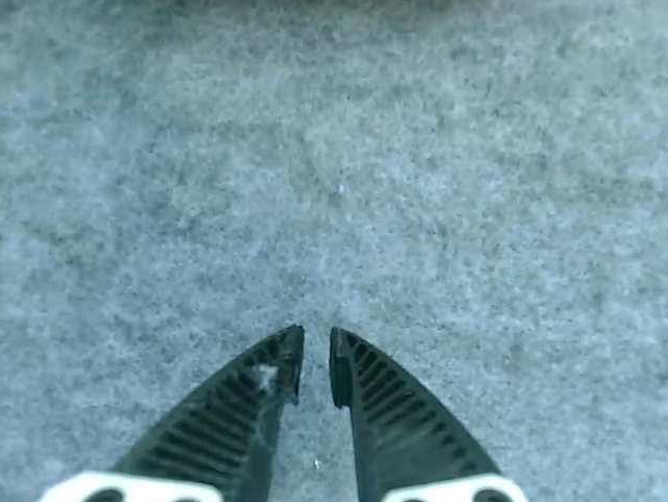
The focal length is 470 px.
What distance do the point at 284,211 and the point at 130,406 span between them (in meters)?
0.071

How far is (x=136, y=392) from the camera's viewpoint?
138 mm

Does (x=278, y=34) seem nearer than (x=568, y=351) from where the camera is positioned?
No

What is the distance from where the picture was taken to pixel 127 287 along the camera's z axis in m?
0.143

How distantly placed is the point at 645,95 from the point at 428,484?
0.142 meters

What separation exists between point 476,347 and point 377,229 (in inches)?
1.78

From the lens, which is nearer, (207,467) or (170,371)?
(207,467)

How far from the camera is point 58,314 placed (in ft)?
0.468

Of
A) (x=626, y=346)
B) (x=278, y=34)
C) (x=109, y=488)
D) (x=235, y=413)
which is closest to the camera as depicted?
(x=109, y=488)

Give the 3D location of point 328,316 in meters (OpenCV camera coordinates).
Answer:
(-0.002, 0.019, 0.140)

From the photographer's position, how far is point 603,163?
14.6 cm

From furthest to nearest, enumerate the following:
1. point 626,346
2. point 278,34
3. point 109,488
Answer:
point 278,34
point 626,346
point 109,488

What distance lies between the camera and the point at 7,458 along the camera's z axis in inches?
5.32

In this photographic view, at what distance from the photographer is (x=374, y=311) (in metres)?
0.140

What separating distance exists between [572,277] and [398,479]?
0.306 feet

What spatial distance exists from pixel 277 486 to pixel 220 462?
0.058m

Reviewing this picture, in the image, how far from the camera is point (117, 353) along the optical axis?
14.0cm

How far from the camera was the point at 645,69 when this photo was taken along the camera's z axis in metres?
0.151

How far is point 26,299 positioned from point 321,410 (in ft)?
0.305

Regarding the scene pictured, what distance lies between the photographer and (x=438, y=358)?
138 millimetres

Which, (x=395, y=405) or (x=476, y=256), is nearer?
(x=395, y=405)

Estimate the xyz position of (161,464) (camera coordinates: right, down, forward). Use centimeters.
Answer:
(-2.9, 3.6, 8.1)

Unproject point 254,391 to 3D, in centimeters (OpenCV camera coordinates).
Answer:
(-1.7, 3.0, 10.0)
